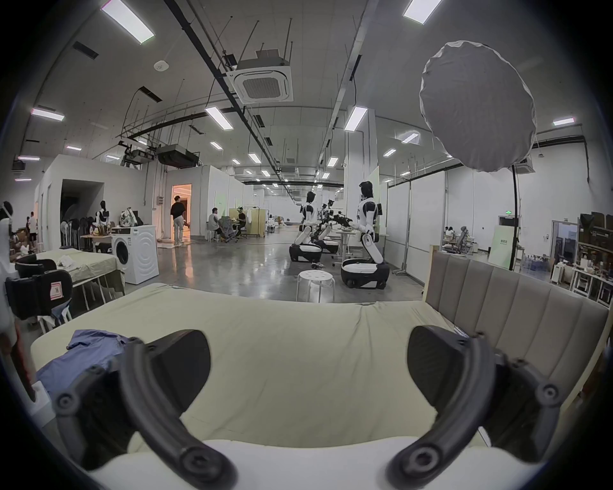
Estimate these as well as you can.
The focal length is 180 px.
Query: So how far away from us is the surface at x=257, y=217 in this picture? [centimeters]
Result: Around 734.8 centimeters
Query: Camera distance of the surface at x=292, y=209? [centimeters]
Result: Around 774.0 centimeters
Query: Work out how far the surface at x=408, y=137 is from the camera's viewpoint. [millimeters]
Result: Around 6234 millimeters
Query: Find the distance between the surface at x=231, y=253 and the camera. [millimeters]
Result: Around 4751 millimeters
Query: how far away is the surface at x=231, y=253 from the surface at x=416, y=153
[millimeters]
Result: Around 9364 millimeters
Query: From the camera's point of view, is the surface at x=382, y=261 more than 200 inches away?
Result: No
